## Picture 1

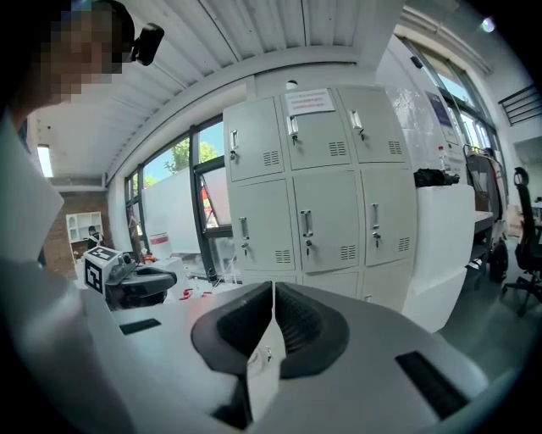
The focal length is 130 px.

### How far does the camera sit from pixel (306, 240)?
0.528 meters.

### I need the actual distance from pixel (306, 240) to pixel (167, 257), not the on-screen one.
1.570 meters.

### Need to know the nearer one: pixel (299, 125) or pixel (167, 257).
Pixel (299, 125).

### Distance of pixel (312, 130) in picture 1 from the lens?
0.507 meters.

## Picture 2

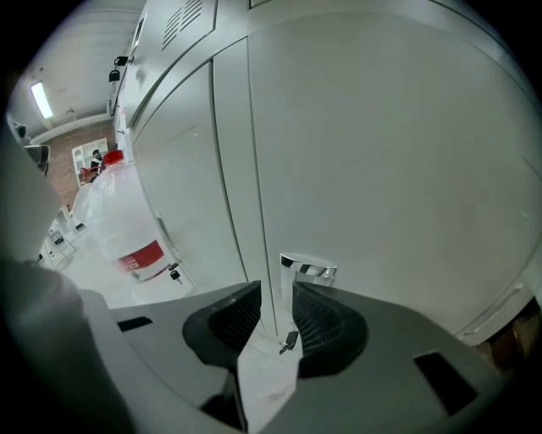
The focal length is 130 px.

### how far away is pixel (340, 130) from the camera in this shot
0.061 meters.

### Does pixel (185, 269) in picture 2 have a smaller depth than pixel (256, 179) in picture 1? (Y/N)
Y.

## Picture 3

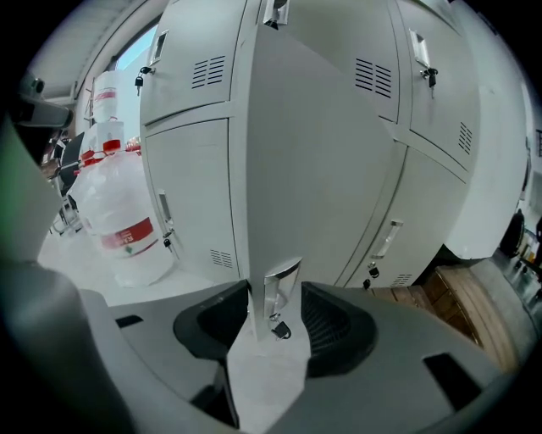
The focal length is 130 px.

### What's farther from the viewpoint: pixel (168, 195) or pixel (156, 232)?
Pixel (156, 232).

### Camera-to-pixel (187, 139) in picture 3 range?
0.217 meters.

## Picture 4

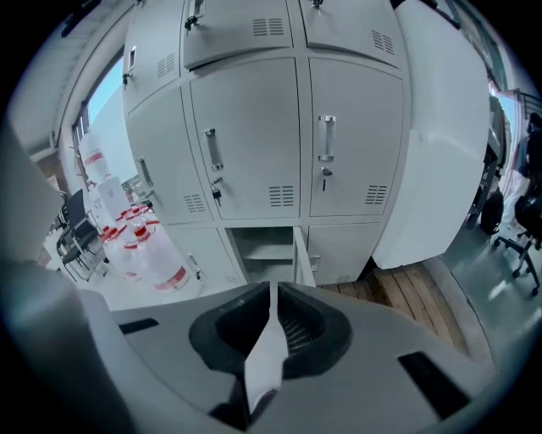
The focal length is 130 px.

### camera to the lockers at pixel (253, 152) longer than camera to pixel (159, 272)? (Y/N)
N.

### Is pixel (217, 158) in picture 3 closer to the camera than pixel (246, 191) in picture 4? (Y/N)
Y.

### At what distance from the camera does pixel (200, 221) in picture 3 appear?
0.307 meters.

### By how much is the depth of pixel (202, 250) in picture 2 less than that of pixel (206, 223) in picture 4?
0.254 meters.

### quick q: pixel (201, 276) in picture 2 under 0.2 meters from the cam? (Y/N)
N.

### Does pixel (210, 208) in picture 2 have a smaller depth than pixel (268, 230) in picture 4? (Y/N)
Y.

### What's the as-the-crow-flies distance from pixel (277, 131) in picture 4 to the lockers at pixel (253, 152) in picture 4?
0.079 meters.

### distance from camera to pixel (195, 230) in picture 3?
0.323 meters.

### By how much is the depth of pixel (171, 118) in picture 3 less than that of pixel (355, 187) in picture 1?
0.292 meters.

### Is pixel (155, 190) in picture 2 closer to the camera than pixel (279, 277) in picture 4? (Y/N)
Y.

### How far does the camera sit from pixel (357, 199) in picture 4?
0.355 meters.

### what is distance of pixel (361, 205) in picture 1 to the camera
0.488 meters.

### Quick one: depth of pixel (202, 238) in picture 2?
0.170 meters.

